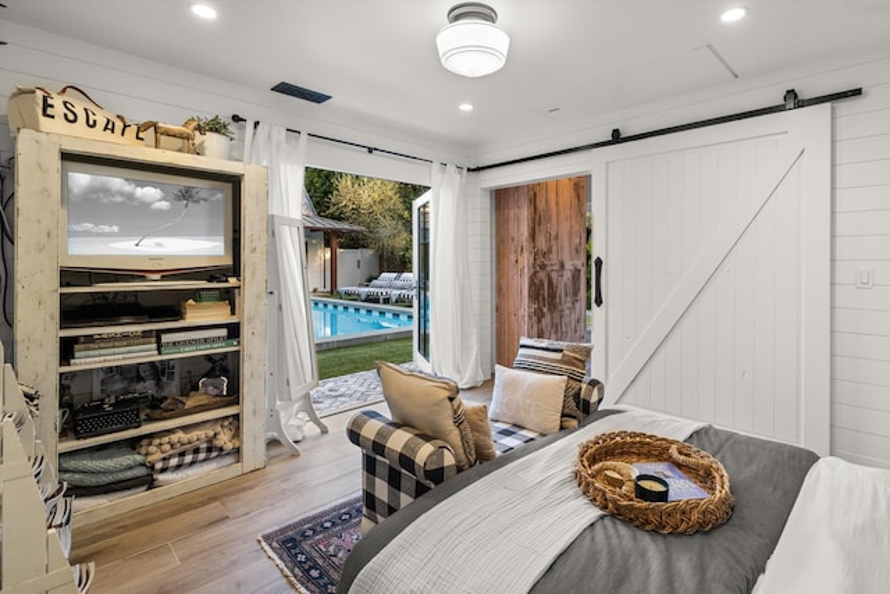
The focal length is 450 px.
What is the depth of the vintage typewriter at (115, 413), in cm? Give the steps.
Opposite edges: (72, 421), (144, 406)
Physical size ≈ 39.2 cm
Size in the image = √((144 - 72)² + (421 - 406)²) = 74 px
Depth = focal length · physical size / size in the image = 450 · 39.2 / 74 = 238.4 cm
